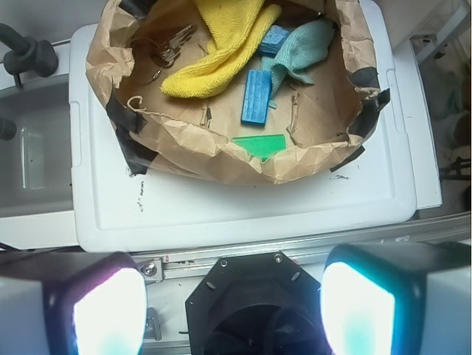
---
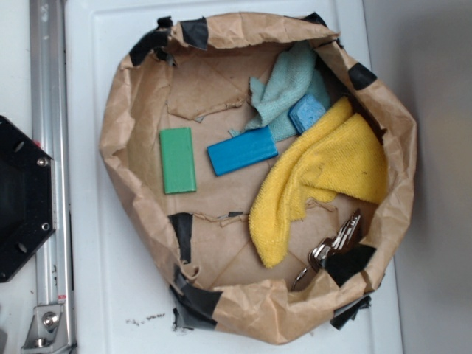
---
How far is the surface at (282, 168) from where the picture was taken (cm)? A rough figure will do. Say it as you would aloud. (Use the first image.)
Eighteen centimetres.
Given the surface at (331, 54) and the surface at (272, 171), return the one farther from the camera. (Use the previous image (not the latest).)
The surface at (331, 54).
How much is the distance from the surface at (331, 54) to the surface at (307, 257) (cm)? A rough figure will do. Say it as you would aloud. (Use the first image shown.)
Twenty-three centimetres.
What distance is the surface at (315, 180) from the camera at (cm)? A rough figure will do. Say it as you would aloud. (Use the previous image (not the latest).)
Twenty-eight centimetres.
